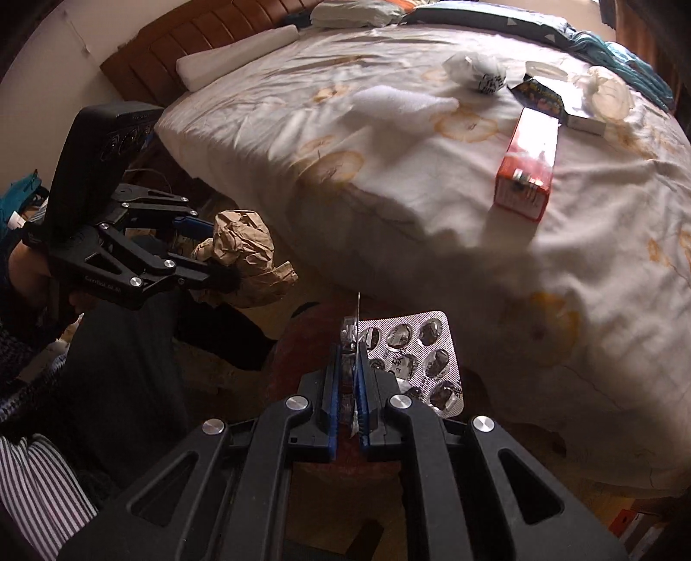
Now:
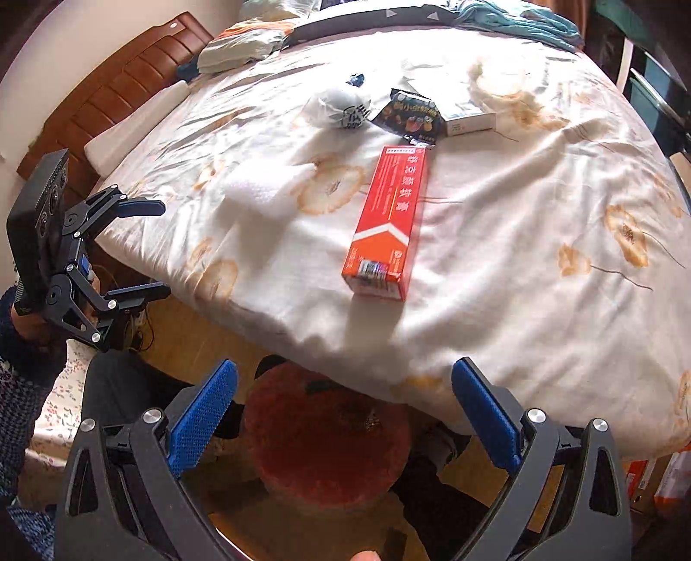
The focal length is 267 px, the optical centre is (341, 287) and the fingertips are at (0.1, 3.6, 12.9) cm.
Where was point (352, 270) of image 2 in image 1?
[507, 174]
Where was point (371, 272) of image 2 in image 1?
[525, 180]
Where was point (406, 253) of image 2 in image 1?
[551, 180]
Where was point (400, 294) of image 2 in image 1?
[539, 213]
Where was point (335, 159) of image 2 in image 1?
[470, 109]
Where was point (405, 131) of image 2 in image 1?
[536, 107]
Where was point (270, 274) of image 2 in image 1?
[403, 170]
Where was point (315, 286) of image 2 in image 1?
[454, 189]
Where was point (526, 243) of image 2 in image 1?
[626, 222]
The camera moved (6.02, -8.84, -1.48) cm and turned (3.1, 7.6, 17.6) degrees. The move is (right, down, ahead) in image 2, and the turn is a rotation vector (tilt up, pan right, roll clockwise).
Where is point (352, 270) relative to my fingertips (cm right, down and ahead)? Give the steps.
Same point in image 1: (507, 174)
Lens distortion: too large to triangulate
Estimated depth ≈ 17.9 cm
Right of the camera = (x - centre x) * depth / focal length = (352 - 341) * 17.9 / 267 = 0.7 cm
Down from the camera = (y - centre y) * depth / focal length = (270 - 287) * 17.9 / 267 = -1.1 cm
From the fingertips = (right, down, depth) - fingertips = (0.7, -1.1, 17.9) - (0.1, 3.6, 12.9) = (0.6, -4.7, 5.0) cm
If I closed now, would that point be between the fingertips? no
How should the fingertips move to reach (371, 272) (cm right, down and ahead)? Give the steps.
Same point in image 1: (525, 180)
Lens distortion: too large to triangulate
Estimated depth ≈ 17.4 cm
Right of the camera = (x - centre x) * depth / focal length = (371 - 341) * 17.4 / 267 = 2.0 cm
Down from the camera = (y - centre y) * depth / focal length = (272 - 287) * 17.4 / 267 = -1.0 cm
From the fingertips = (right, down, depth) - fingertips = (2.0, -1.0, 17.4) - (0.1, 3.6, 12.9) = (1.9, -4.6, 4.5) cm
If I closed now, would that point be between the fingertips? no
